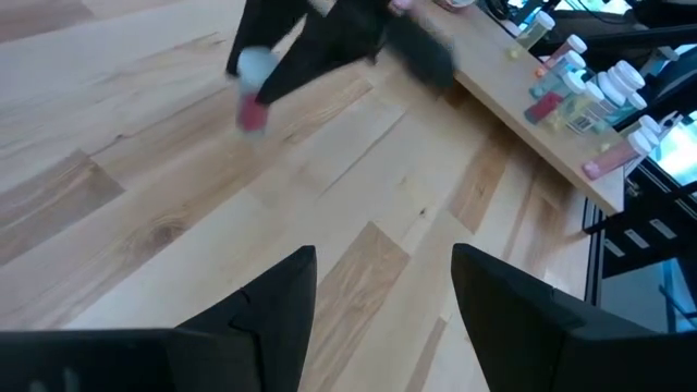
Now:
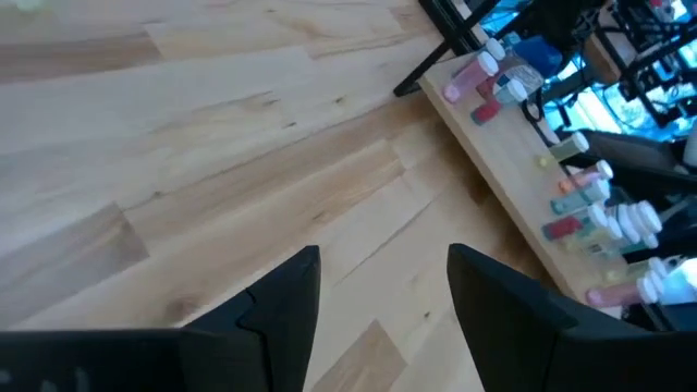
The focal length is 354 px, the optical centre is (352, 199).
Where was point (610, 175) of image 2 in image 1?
[584, 47]
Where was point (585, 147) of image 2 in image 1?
[551, 25]
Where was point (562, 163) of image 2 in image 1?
[532, 52]
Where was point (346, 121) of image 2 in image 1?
hidden
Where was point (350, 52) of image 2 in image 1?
out of view
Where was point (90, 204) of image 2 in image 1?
[55, 153]
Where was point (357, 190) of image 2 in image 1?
[326, 109]
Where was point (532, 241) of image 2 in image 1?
[519, 130]
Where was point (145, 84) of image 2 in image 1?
[84, 42]
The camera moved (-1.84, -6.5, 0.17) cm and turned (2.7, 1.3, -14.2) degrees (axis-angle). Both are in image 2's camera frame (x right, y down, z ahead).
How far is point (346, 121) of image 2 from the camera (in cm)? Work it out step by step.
Same point in image 1: hidden, so can't triangulate
Estimated depth ≈ 36.9 cm
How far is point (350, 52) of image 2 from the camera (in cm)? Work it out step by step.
Same point in image 1: out of view, so can't triangulate
Estimated depth ≈ 42.3 cm
